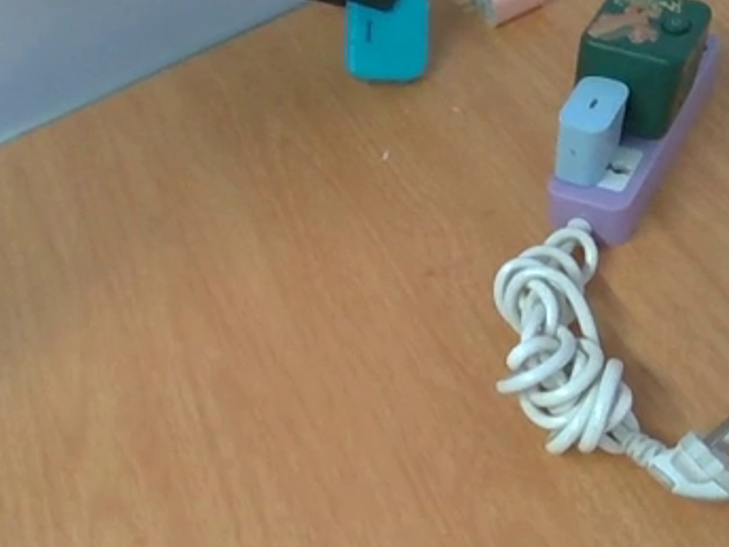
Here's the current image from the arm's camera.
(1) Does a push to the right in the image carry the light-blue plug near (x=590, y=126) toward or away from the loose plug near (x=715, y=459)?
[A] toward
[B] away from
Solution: [A]
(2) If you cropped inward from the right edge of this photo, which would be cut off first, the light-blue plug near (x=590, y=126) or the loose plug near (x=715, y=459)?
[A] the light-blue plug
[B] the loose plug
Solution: [B]
